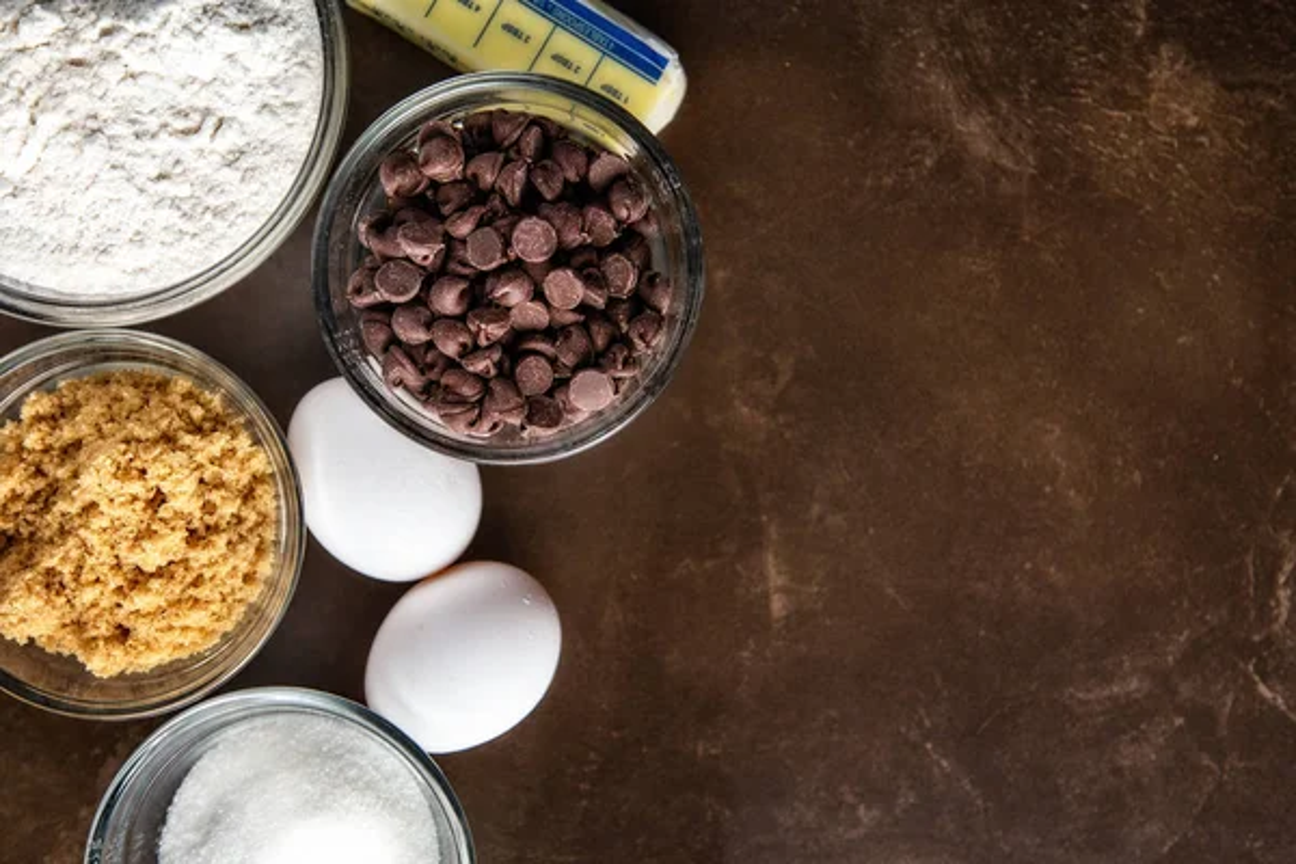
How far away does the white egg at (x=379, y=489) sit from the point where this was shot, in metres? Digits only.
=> 0.479
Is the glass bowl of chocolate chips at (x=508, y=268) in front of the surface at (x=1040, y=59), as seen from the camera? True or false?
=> True.
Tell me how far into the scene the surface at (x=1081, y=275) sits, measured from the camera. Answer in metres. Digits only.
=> 0.533
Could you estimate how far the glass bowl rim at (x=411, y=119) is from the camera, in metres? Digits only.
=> 0.471
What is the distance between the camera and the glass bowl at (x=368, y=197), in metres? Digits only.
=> 0.477
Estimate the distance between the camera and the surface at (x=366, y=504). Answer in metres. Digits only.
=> 0.478
